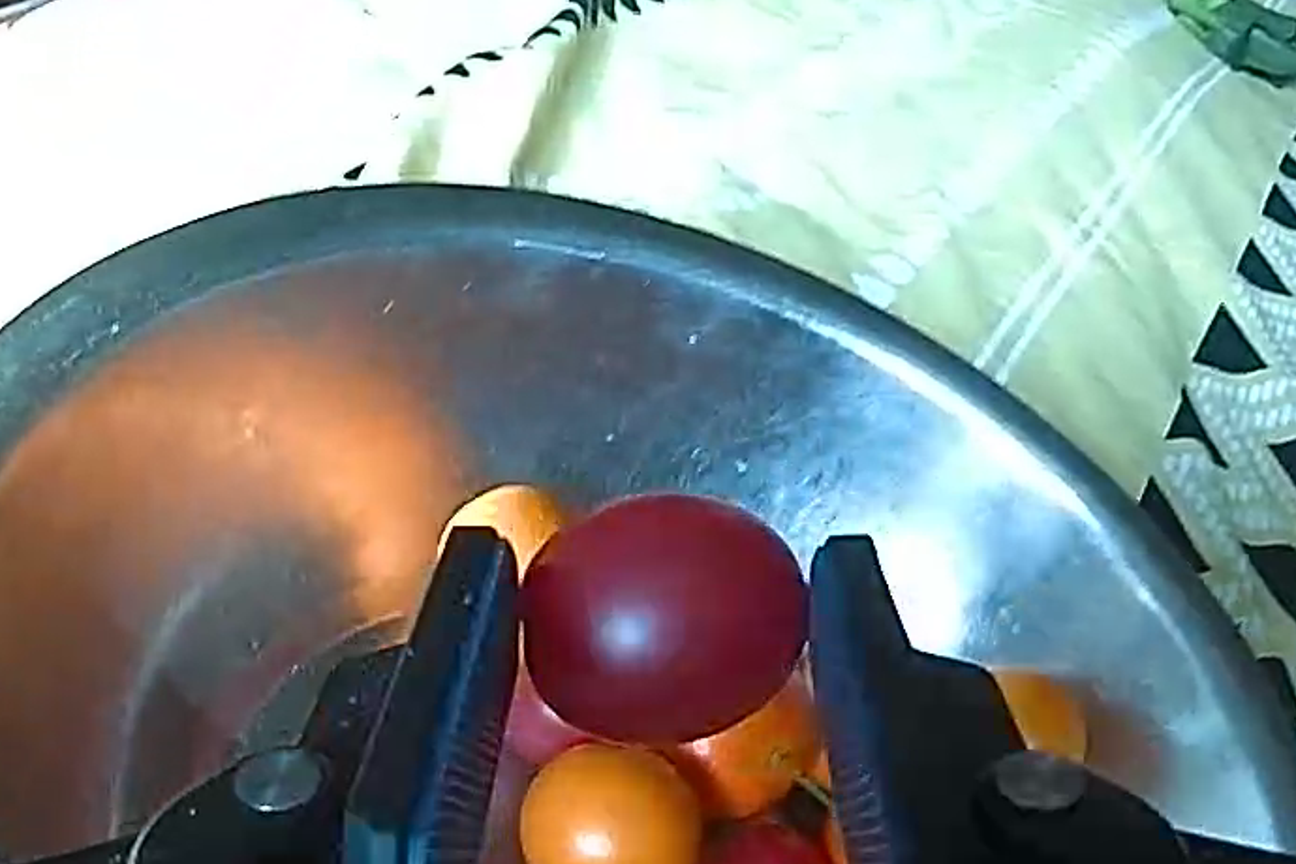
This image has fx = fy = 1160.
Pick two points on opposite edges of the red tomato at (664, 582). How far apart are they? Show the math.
Physical size ≈ 2.6 cm
Edge pixels: (664, 494), (664, 742)
Size in pixels = 742 - 494 = 248 px
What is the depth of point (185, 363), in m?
0.20
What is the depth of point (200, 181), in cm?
35.4
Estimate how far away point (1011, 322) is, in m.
0.42
